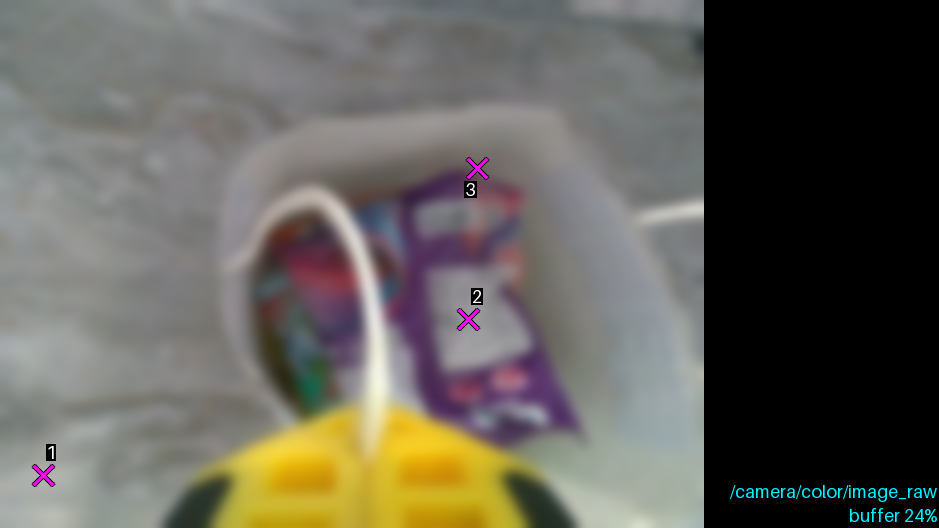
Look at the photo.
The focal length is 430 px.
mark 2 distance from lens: 217mm
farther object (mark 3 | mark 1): mark 1
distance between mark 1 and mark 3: 397mm
